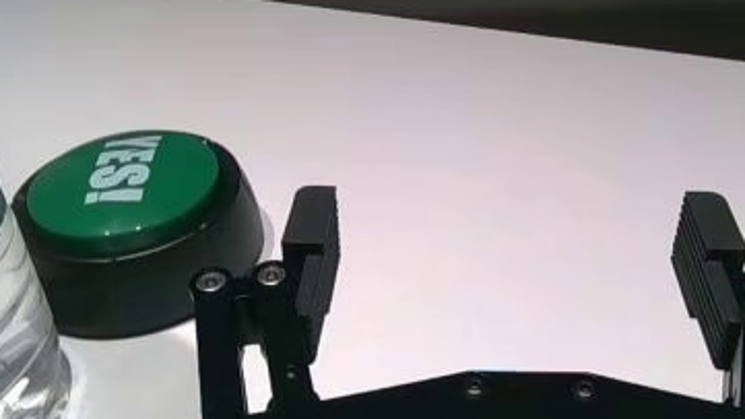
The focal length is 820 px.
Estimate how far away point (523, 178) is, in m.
0.33
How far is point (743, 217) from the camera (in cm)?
30.6
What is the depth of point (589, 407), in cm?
11.3
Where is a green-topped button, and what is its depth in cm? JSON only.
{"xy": [126, 195], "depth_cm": 25.1}
